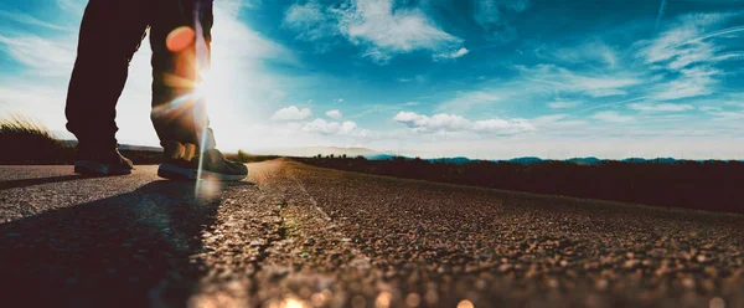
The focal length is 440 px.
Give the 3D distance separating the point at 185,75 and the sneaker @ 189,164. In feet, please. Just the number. 1.0
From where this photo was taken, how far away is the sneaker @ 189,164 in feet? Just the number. 4.8
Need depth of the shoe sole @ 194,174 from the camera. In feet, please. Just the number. 4.7
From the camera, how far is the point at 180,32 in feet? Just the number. 4.8
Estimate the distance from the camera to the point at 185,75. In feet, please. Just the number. 4.8
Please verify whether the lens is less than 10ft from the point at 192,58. Yes
